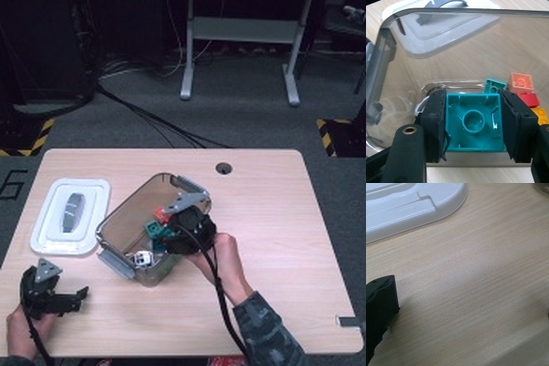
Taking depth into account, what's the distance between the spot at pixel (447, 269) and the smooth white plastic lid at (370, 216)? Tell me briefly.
Somewhere around 7.1 centimeters.
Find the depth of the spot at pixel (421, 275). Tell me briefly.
It's about 11.0 centimeters away.
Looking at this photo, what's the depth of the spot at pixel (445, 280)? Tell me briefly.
It's about 10.9 centimeters away.
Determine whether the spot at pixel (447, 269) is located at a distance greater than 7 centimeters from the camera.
Yes.
